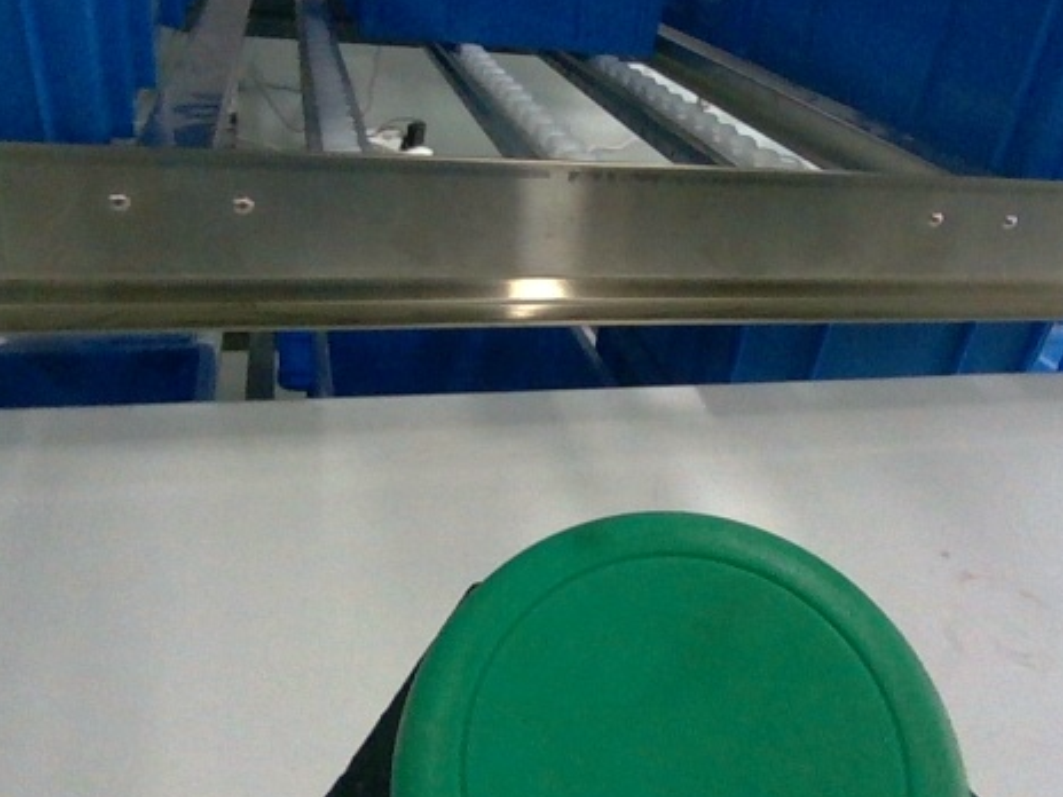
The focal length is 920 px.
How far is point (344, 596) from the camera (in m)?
0.46
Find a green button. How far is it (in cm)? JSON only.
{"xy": [679, 720], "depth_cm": 6.6}
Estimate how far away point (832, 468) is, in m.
0.60
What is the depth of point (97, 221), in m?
0.43
